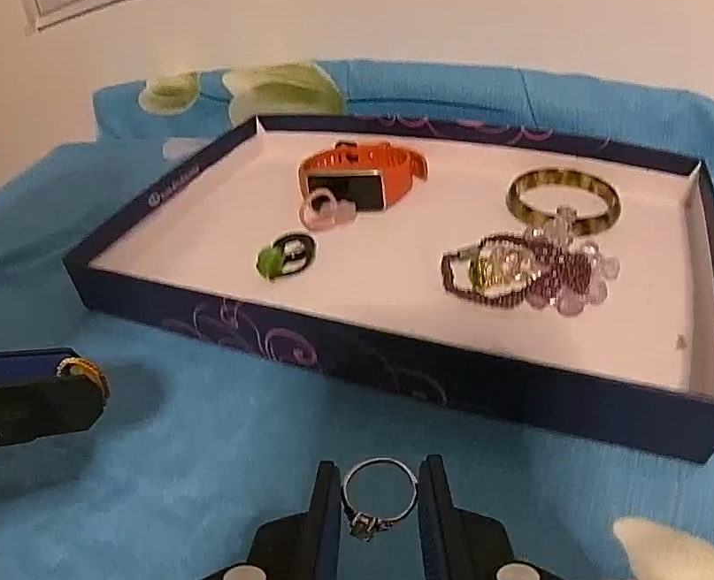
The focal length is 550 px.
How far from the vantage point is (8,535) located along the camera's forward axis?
158mm

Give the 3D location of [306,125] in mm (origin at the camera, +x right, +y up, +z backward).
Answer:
(-35, 113, -359)

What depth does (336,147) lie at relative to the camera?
333 millimetres

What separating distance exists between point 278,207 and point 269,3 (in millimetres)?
224

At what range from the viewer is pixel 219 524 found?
15.8 centimetres

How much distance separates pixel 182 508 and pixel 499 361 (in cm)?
11.4

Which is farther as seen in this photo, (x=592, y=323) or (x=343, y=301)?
(x=343, y=301)

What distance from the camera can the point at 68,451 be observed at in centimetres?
18.8

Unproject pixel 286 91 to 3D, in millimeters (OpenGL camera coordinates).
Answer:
(-60, 168, -435)

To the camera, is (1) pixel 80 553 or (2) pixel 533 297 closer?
(1) pixel 80 553

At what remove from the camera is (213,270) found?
0.887 ft

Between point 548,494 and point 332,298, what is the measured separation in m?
0.13

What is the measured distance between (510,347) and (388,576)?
0.10 metres

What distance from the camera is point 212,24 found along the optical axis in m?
0.45

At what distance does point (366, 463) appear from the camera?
0.555ft

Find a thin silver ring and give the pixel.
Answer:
[378, 499]

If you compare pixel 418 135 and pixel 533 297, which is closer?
pixel 533 297

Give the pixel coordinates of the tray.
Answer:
(462, 383)

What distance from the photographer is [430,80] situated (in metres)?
0.38
